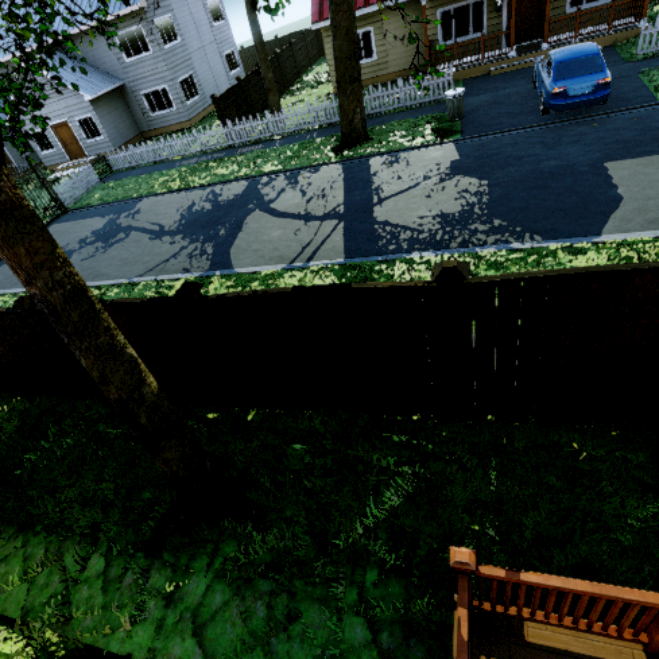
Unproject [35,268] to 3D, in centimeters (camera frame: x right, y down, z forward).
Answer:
(-257, -53, 360)

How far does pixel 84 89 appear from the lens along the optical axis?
23.7m

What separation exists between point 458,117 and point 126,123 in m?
21.1

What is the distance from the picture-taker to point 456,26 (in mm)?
20119

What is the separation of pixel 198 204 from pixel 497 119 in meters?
11.1

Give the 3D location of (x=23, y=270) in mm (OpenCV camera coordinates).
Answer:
(-2682, -516, 3597)

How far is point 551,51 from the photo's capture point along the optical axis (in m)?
14.7

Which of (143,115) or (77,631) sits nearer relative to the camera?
(77,631)

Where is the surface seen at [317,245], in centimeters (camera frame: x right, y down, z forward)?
(-38, -223, 1170)

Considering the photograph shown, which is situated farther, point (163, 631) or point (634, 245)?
point (634, 245)

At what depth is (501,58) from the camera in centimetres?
1905

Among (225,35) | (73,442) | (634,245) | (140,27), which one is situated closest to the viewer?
(73,442)

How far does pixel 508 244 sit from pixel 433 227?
1966 millimetres

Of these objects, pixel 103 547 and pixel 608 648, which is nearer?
pixel 608 648

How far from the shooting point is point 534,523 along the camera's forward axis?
194 inches

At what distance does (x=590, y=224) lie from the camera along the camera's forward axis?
9575mm

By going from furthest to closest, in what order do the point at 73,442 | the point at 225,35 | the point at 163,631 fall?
the point at 225,35
the point at 73,442
the point at 163,631

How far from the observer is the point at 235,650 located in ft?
14.9

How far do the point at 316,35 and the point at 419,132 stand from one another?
23.9 meters

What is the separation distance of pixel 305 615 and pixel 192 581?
1558 mm

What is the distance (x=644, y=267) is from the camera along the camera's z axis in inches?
168

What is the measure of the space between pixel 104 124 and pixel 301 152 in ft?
49.1

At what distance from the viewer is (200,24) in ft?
92.5
